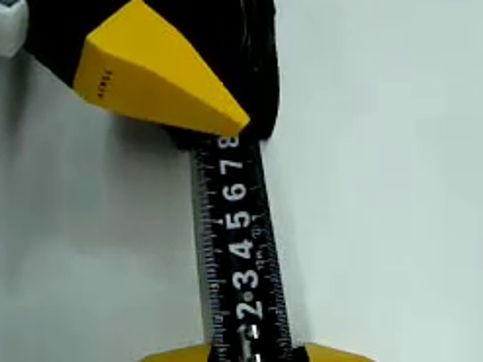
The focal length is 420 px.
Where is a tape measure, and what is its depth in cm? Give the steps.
Position in the image: (239, 265)
Edges: (201, 264), (276, 253)
Span in the image = √((276 - 201)² + (264 - 253)²) = 76 px
Real span ≈ 2.2 cm
Distance from the camera = focal length × real span / span in the image = 420 × 2.2 / 76 = 12.2 cm
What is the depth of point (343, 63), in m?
0.178
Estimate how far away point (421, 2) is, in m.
0.191
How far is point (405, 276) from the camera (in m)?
0.135
